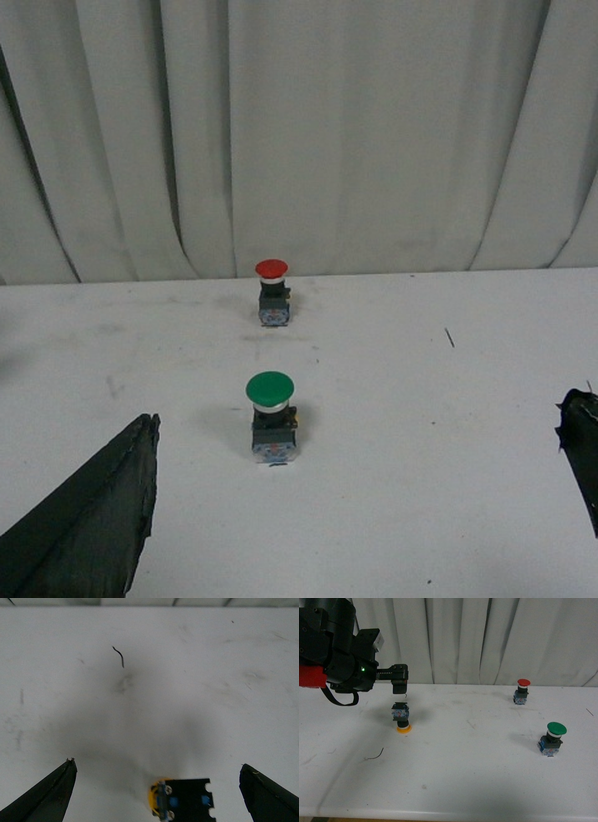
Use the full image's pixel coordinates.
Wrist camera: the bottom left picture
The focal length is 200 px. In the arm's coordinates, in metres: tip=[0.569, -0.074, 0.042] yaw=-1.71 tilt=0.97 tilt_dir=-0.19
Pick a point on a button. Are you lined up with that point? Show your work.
Button: at (174, 801)
Going straight down, the gripper lands at: (134, 788)
Error right in the picture ≈ 0.020 m
Error up in the picture ≈ -0.016 m
Picture right, in the arm's axes = (cos(yaw), sin(yaw)) = (cos(-1.71), sin(-1.71)) = (-0.139, -0.990)
Picture up, in the arm's axes = (-sin(yaw), cos(yaw)) = (0.990, -0.139)
Move = error right × picture right + error up × picture up = 0.020 × (-0.139, -0.990) + (-0.016) × (0.990, -0.139) = (-0.019, -0.018) m
Target = tip + move = (0.569, -0.074) + (-0.019, -0.018) = (0.550, -0.092) m
Distance to move = √((-0.019)² + (-0.018)²) = 0.026 m
Lined up (within 0.02 m)? 0.026 ≥ 0.02, so no
